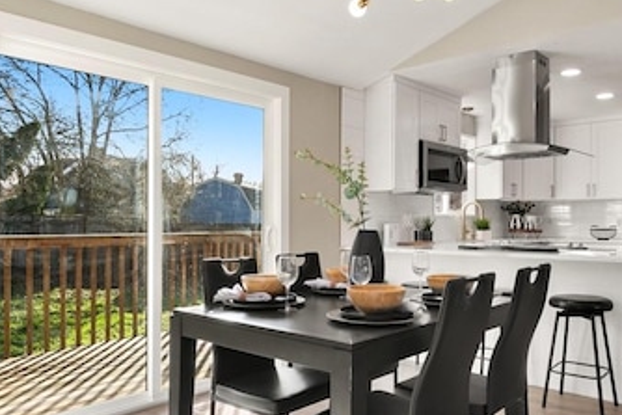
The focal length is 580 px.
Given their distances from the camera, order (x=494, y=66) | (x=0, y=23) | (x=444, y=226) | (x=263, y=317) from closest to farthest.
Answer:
(x=263, y=317) → (x=0, y=23) → (x=494, y=66) → (x=444, y=226)

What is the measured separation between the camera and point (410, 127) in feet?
15.8

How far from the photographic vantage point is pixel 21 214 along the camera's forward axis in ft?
10.2

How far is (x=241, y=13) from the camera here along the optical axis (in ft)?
11.6

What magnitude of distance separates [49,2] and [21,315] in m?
1.65

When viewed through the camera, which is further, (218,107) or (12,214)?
(218,107)

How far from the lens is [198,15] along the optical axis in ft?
11.3

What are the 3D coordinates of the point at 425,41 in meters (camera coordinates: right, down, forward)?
(0.86, -1.23, 4.26)

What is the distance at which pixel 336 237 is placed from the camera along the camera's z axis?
182 inches

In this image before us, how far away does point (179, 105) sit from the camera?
3791 millimetres

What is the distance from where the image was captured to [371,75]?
4626 mm

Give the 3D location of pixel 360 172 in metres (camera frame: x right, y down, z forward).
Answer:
(0.39, -0.27, 4.38)

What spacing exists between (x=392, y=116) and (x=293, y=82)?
2.87 ft

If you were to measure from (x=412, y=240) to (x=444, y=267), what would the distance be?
38.0 inches

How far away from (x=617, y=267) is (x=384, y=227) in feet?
6.52

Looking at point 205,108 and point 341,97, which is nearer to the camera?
point 205,108

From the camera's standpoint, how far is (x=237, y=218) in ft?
13.4

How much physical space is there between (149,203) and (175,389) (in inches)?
63.5

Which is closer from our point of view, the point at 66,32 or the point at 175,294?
the point at 66,32

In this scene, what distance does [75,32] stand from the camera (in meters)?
3.18

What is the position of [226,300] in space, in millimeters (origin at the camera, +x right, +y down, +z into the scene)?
(-318, 357, 2232)

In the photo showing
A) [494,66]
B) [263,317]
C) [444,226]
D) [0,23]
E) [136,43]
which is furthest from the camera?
[444,226]

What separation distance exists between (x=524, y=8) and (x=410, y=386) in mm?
2700
